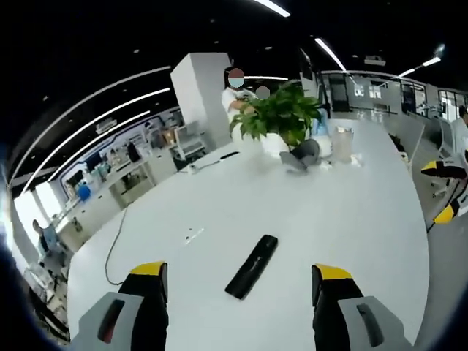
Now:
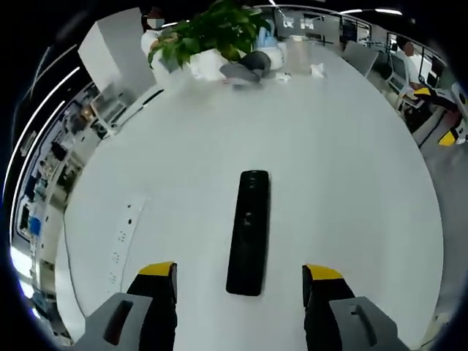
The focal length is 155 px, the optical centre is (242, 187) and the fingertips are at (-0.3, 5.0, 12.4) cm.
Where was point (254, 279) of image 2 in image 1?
[242, 290]
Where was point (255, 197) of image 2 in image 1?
[266, 250]
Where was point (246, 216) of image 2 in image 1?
[257, 258]
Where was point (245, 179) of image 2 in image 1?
[264, 239]
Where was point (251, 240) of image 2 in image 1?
[253, 271]
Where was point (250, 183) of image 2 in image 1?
[267, 242]
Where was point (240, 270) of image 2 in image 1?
[238, 283]
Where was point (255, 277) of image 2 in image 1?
[244, 290]
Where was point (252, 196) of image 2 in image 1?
[264, 249]
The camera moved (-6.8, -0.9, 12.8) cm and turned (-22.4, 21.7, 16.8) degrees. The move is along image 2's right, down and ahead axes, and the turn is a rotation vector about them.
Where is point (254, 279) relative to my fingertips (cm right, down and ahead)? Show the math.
In image 1: (242, 290)
Lens distortion: too large to triangulate
Depth by eye ≈ 14.2 cm
Right of the camera ≈ 1.2 cm
Down from the camera ≈ 9.6 cm
From the fingertips = (right, down, depth) - fingertips = (1.2, 9.6, 14.2) - (-0.3, 5.0, 12.4) = (1.5, 4.6, 1.8) cm
Would the fingertips close on that exact spot? no
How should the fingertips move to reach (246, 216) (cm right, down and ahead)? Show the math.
In image 1: (257, 258)
Lens distortion: too large to triangulate
Depth by eye ≈ 17.9 cm
Right of the camera = (x - centre x) × depth / focal length = (246 - 242) × 17.9 / 155 = 0.5 cm
Down from the camera = (y - centre y) × depth / focal length = (216 - 187) × 17.9 / 155 = 3.3 cm
From the fingertips = (right, down, depth) - fingertips = (0.5, 3.3, 17.9) - (-0.3, 5.0, 12.4) = (0.8, -1.7, 5.5) cm
Would the fingertips close on that exact spot? no
